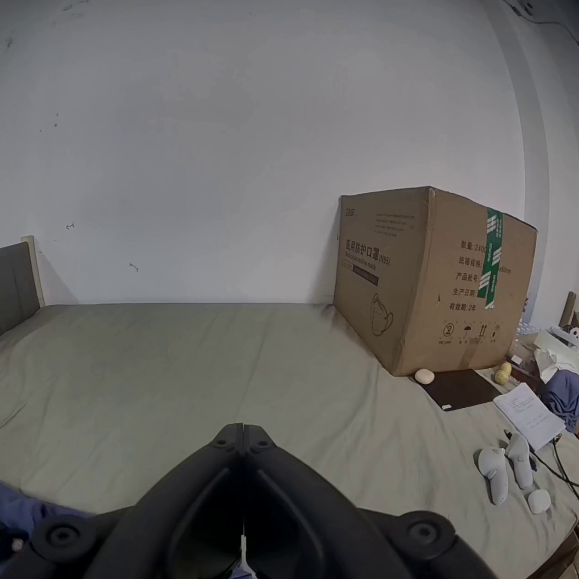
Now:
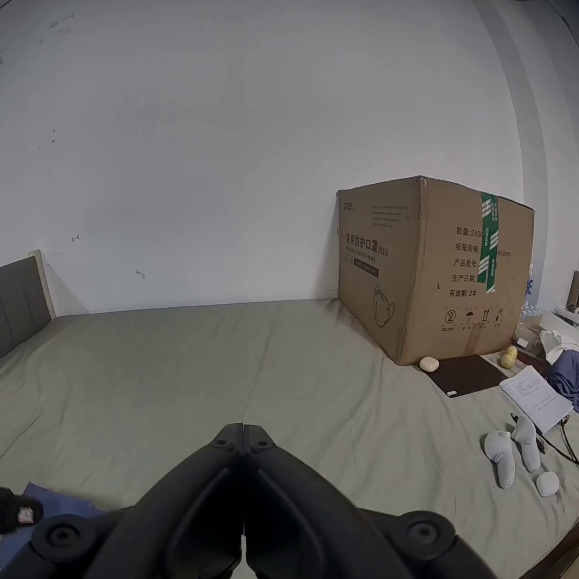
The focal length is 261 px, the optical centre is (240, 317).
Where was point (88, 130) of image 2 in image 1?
[92, 117]
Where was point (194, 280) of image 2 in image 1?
[189, 277]
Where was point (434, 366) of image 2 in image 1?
[429, 378]
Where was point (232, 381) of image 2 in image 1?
[224, 383]
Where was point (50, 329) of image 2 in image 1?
[38, 318]
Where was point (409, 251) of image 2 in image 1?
[412, 262]
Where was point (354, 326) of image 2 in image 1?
[349, 333]
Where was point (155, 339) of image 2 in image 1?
[145, 335]
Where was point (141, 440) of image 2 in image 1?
[127, 441]
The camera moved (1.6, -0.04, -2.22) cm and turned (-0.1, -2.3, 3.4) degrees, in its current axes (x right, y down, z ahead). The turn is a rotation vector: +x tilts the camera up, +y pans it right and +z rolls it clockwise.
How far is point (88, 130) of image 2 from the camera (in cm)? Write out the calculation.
Same point in image 1: (92, 117)
Lens distortion: too large to triangulate
Depth by eye ≈ 89.9 cm
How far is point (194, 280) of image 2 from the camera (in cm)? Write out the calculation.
Same point in image 1: (189, 277)
Lens distortion: small
With the camera's turn undone = (189, 277) rotated by (0.1, 2.3, -3.4) degrees = (198, 280)
Parallax in x = 198 - 194 = 4 px, too small to triangulate
Depth by eye ≈ 118.6 cm
